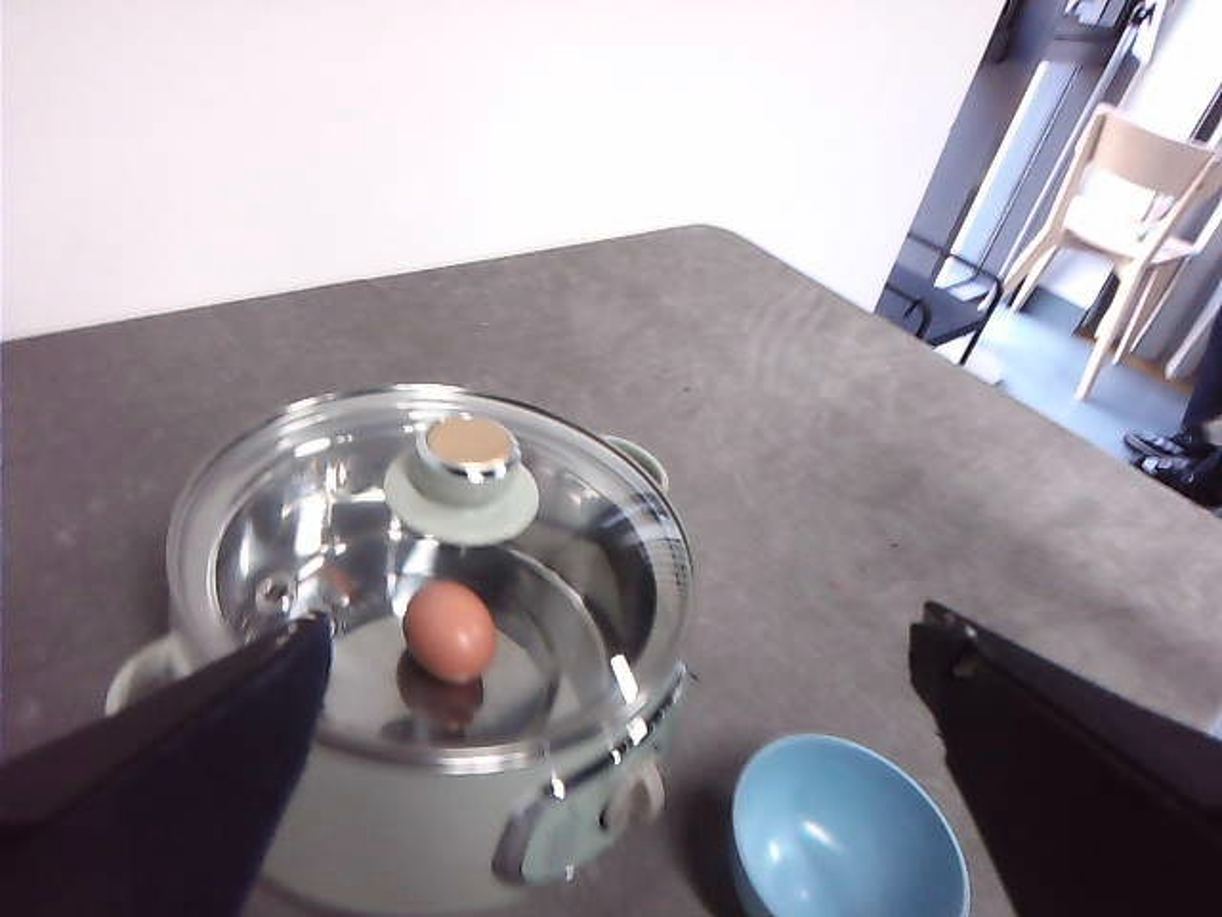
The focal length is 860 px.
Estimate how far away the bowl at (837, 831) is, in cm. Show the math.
True size ≈ 10.8 cm
Opposite edges: (734, 825), (948, 825)
Size in pixels = 948 - 734 = 214 px
Distance = focal length × true size / size in pixels = 860 × 10.8 / 214 = 43.4 cm
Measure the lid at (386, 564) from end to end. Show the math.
True size ≈ 23.2 cm
Opposite edges: (173, 521), (680, 625)
Size in pixels = √((680 - 173)² + (625 - 521)²) = 518 px
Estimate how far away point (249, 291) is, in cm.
78.3
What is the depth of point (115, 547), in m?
0.536
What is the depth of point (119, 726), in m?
0.094
